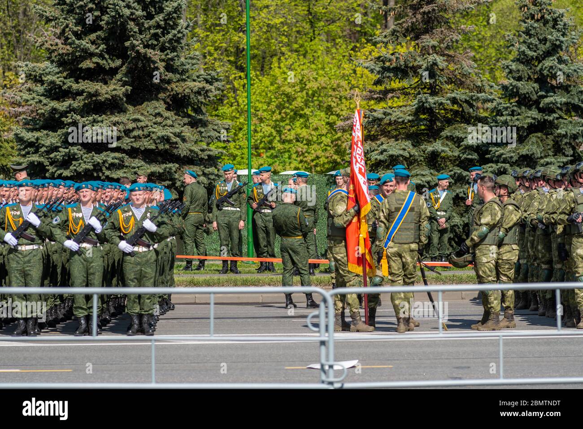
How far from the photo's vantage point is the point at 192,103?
1111 inches

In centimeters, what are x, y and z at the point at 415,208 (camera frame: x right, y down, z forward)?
(185, -9, 1345)

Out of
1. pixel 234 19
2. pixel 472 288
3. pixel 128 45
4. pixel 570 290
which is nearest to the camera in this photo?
pixel 472 288

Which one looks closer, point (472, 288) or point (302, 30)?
point (472, 288)

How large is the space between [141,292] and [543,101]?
68.1 ft

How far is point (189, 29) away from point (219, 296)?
40.1 ft

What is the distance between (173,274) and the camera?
59.8 feet

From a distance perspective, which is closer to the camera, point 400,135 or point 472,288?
point 472,288

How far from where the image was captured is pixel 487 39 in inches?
1961

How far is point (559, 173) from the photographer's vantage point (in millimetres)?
15422

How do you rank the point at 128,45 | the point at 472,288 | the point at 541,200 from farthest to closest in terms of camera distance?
the point at 128,45
the point at 541,200
the point at 472,288

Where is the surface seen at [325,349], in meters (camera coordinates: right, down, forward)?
(0.29, 1.15, 7.73)

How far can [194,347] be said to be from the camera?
10766 millimetres

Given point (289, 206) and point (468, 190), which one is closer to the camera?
point (289, 206)

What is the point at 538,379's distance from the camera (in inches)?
320

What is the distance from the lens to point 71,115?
25.9 metres

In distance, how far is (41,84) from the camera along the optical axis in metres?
27.9

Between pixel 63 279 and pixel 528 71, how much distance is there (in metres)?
16.4

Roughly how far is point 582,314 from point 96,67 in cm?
1777

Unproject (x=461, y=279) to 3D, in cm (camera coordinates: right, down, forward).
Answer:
(385, 148, 2048)

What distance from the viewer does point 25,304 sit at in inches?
522

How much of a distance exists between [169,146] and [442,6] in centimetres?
948

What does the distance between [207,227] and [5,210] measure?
32.7 feet
